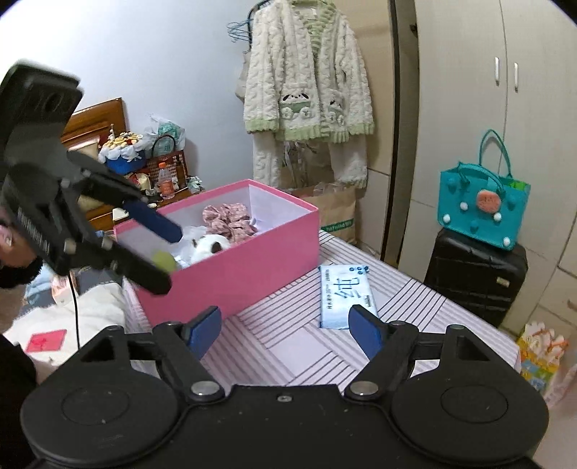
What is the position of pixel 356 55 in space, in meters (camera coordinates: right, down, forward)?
(0.305, -0.824, 0.885)

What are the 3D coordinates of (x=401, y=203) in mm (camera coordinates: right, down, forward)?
(616, -246, 1300)

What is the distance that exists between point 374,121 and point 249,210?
35.96 inches

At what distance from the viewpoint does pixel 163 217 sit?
0.212 metres

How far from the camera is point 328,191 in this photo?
121.7 centimetres

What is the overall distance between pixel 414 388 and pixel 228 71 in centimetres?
166.2

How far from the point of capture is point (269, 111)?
2.932ft

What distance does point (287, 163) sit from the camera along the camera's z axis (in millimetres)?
1576

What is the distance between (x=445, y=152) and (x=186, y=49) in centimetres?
136.8

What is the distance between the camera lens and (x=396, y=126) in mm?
737

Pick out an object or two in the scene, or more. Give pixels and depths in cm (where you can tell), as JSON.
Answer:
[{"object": "fluffy robe", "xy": [307, 94], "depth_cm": 91.1}, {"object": "tissue pack", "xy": [346, 296], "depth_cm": 37.7}, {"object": "green ball", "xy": [164, 261]}]

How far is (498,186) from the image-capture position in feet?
1.905

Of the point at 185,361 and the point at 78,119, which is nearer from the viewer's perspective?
the point at 185,361

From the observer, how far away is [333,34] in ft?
2.755

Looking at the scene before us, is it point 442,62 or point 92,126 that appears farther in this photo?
point 92,126

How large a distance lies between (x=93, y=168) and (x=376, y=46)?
1250mm

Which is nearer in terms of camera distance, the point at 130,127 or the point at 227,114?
the point at 130,127

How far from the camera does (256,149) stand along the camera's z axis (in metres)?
1.047
